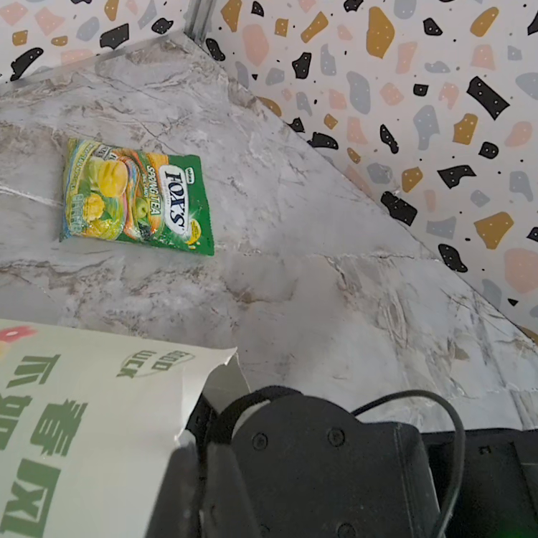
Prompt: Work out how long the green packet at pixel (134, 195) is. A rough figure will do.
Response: Around 16 centimetres.

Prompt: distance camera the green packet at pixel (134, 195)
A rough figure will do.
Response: Around 51 centimetres.

